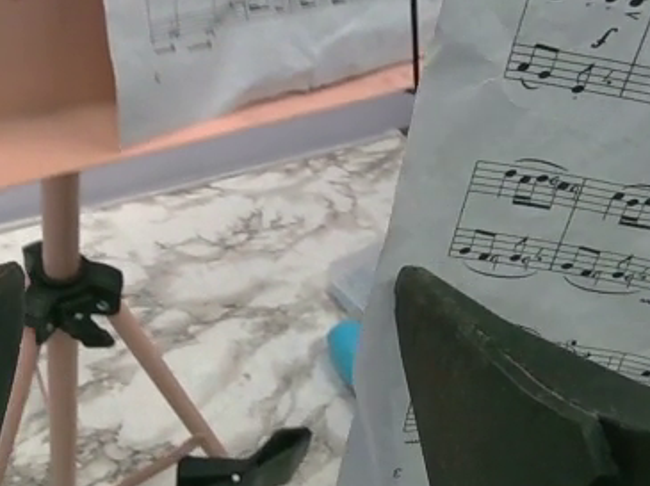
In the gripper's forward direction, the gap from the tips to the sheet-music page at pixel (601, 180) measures 13mm.
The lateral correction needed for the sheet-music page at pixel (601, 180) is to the right.
